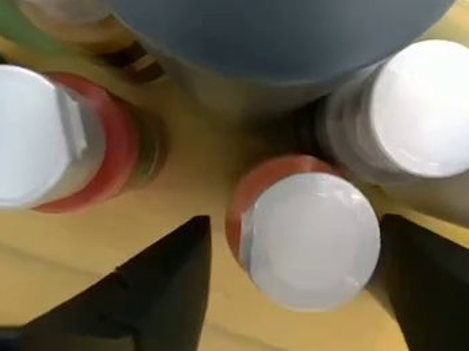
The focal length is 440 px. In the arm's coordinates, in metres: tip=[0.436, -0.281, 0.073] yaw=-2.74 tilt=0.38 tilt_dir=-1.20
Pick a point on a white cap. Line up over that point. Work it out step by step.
White cap: pixel (307, 240)
Where the gripper would land: (306, 235)
Error right in the picture ≈ -0.003 m
Error up in the picture ≈ 0.003 m
Picture right, in the arm's axes = (cos(yaw), sin(yaw)) = (cos(-2.74), sin(-2.74)) = (-0.920, -0.391)
Picture up, in the arm's axes = (-sin(yaw), cos(yaw)) = (0.391, -0.920)
Move = error right * picture right + error up * picture up = -0.003 * (-0.920, -0.391) + 0.003 * (0.391, -0.920) = (0.004, -0.002) m
Target = tip + move = (0.436, -0.281) + (0.004, -0.002) = (0.440, -0.283) m
Distance to move = sqrt(0.004^2 + (-0.002)^2) = 0.004 m
Lined up to begin with (within 0.02 m)? 0.004 < 0.02, so yes
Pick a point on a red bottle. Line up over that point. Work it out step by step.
Red bottle: pixel (11, 141)
Where the gripper would land: (306, 235)
Error right in the picture ≈ -0.056 m
Error up in the picture ≈ 0.022 m
Picture right, in the arm's axes = (cos(yaw), sin(yaw)) = (cos(-2.74), sin(-2.74)) = (-0.920, -0.391)
Picture up, in the arm's axes = (-sin(yaw), cos(yaw)) = (0.391, -0.920)
Move = error right * picture right + error up * picture up = -0.056 * (-0.920, -0.391) + 0.022 * (0.391, -0.920) = (0.060, 0.002) m
Target = tip + move = (0.436, -0.281) + (0.060, 0.002) = (0.496, -0.279) m
Distance to move = sqrt(0.060^2 + 0.002^2) = 0.060 m
Lined up to begin with (within 0.02 m)? 0.060 >= 0.02, so no
